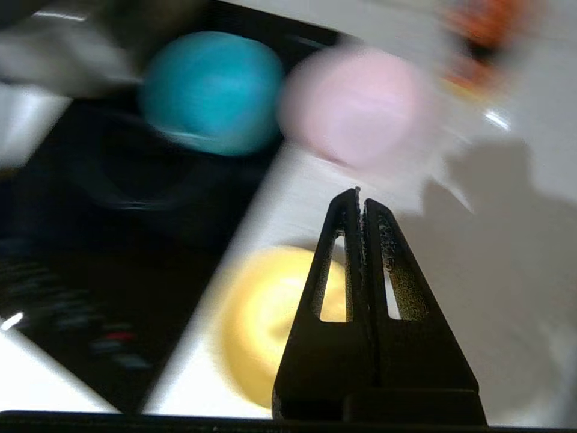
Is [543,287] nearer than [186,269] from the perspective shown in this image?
Yes

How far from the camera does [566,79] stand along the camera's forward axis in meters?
0.351

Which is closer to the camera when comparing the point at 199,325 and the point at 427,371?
the point at 427,371

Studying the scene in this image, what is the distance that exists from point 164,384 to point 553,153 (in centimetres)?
39.9

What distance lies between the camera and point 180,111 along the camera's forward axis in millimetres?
406

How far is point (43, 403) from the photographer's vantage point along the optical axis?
374 millimetres

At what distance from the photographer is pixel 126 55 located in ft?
1.330

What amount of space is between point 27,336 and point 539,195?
1.617 feet

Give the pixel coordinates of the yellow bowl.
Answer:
(261,319)

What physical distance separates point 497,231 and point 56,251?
0.424m

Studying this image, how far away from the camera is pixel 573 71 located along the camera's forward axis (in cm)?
35.2

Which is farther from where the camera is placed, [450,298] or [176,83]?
[176,83]

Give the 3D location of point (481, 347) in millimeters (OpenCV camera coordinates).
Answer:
(154, 105, 298)

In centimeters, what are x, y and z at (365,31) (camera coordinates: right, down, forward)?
(8.5, -20.2, 42.4)

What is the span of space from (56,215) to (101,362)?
16.4cm

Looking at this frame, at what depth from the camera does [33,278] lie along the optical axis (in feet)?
1.351

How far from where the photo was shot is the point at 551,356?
11.14 inches

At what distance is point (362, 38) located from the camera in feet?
1.383
